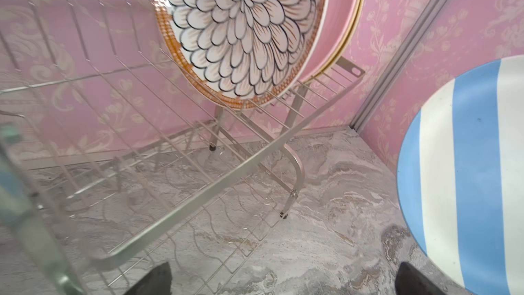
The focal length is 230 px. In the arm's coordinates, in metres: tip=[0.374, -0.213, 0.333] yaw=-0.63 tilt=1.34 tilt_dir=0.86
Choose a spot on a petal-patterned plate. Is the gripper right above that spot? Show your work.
Petal-patterned plate: at (241, 22)
Spot straight below the gripper: below the image
Error right in the image: about -0.048 m
Error up in the image: about 0.216 m
Image right, in the arm's axes = (cos(yaw), sin(yaw)) = (cos(-0.63), sin(-0.63)) = (0.808, -0.589)
Image up, in the arm's axes = (-sin(yaw), cos(yaw)) = (0.589, 0.808)
Move = error right * image right + error up * image up = -0.048 * (0.808, -0.589) + 0.216 * (0.589, 0.808) = (0.088, 0.203) m
Goal = tip + move = (0.374, -0.213) + (0.088, 0.203) = (0.462, -0.010) m
Length of the move = sqrt(0.088^2 + 0.203^2) = 0.221 m
Lined up (within 0.02 m)? 0.221 >= 0.02, so no
